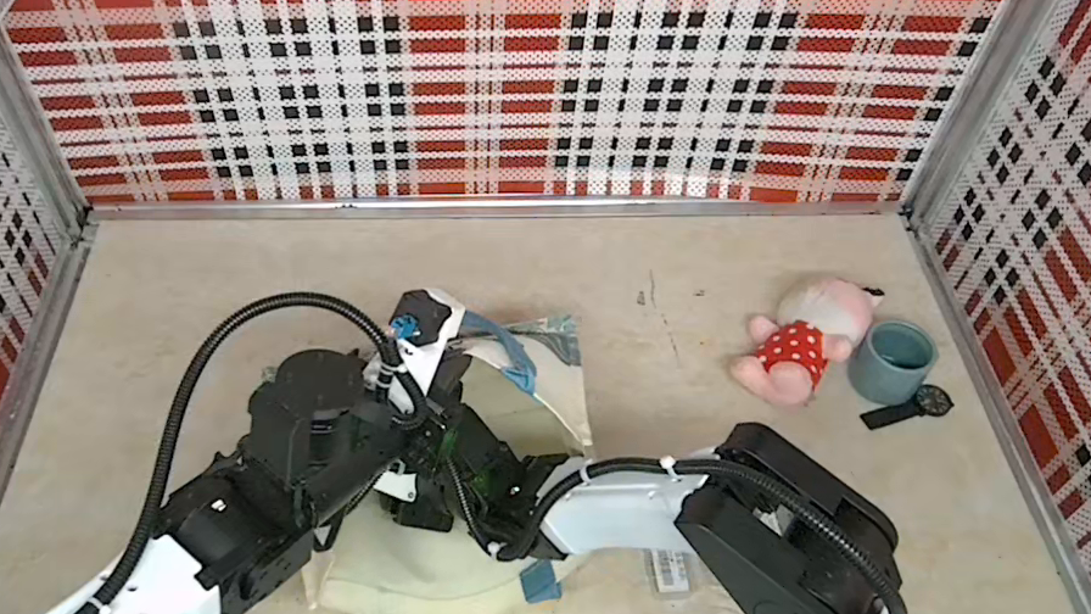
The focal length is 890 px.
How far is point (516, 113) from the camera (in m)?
1.19
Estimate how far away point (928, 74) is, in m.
1.12
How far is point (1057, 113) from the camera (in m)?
1.00
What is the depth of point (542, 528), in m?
0.70
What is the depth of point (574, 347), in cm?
93.5
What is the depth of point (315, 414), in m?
0.54
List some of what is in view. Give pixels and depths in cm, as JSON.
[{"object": "pink plush toy", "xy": [815, 324], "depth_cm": 102.0}, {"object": "small black tool", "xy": [930, 401], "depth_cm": 103.1}, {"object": "teal ceramic cup", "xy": [893, 358], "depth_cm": 103.8}]
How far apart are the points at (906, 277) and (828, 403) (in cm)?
25.4
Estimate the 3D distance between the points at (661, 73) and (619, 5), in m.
0.12
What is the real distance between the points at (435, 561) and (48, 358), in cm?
55.7
